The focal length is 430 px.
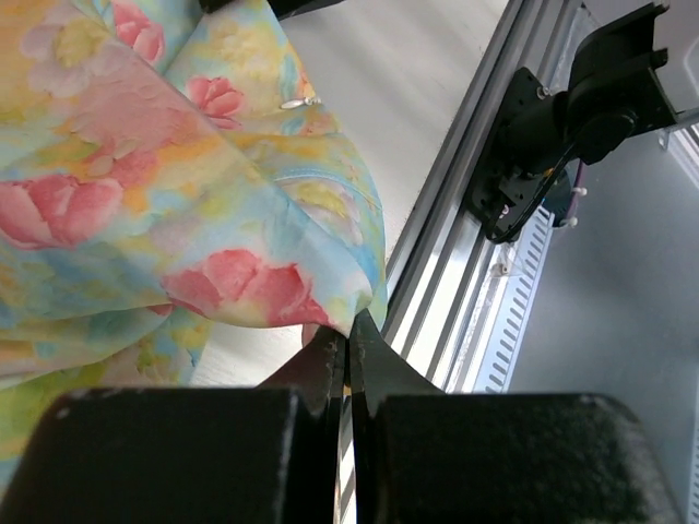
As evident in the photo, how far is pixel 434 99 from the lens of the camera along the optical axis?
15.52 inches

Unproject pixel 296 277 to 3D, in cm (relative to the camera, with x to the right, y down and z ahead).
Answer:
(-1.6, 0.5, 12.2)

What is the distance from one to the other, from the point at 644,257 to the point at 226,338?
54.5 cm

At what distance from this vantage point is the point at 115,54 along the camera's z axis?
16.5 cm

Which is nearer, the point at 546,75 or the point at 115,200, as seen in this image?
the point at 115,200

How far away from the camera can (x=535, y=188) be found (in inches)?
16.48

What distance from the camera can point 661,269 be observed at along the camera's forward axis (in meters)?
0.561

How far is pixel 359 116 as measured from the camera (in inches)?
13.58

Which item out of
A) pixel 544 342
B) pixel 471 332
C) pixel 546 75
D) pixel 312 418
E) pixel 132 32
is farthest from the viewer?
pixel 546 75

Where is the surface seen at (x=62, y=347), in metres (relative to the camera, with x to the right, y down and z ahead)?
(-0.113, 0.034, 0.165)

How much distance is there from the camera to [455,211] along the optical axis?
381mm

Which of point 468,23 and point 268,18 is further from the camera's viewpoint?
point 468,23

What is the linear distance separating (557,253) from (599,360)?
0.420ft

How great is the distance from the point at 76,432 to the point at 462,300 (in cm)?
35.6

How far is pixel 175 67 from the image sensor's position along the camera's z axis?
23.4 cm

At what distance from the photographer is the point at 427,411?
3.2 cm

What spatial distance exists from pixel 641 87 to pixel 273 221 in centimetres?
30.1

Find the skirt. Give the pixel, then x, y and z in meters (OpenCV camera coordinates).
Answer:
(164, 197), at (-0.057, -0.020, 0.130)
